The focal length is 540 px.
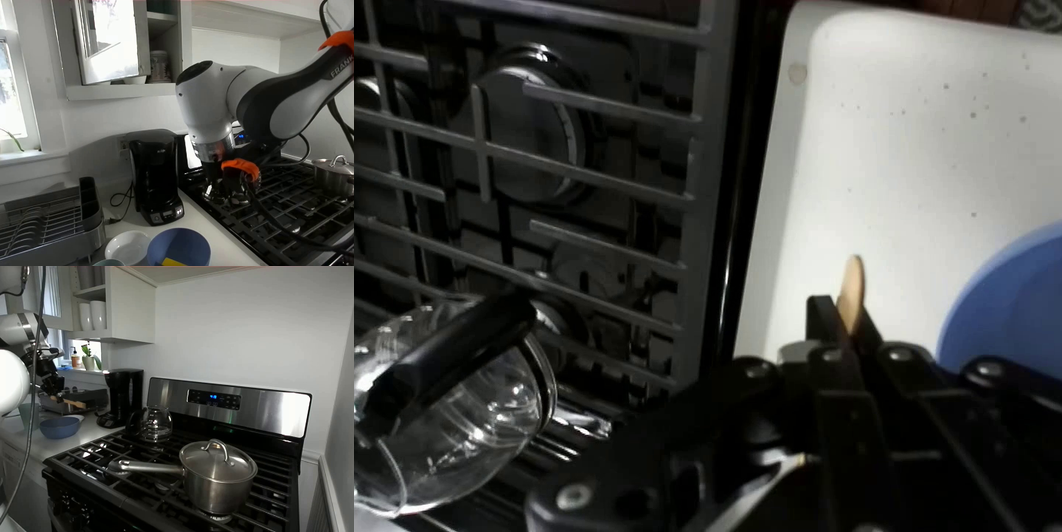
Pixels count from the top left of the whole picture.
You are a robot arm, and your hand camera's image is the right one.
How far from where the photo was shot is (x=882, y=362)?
0.403ft

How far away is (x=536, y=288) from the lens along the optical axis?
460 millimetres

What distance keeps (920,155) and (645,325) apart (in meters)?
0.230

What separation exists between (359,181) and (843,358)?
0.576m

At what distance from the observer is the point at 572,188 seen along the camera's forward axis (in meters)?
0.467

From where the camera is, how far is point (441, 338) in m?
0.371

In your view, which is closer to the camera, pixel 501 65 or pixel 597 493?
pixel 597 493

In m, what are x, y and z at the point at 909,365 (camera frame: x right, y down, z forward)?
(0.046, 0.023, 0.121)

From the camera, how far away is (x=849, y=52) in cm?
31.9

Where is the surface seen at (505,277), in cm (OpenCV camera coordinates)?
(-17.1, 0.9, 47.0)

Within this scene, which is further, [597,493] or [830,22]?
[830,22]

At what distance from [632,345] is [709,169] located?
7.24 inches

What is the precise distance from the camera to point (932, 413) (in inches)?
3.78

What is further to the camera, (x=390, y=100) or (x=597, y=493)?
(x=390, y=100)

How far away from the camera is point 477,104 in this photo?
412mm

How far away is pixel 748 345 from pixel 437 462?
24.5 cm

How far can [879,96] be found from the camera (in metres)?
0.321
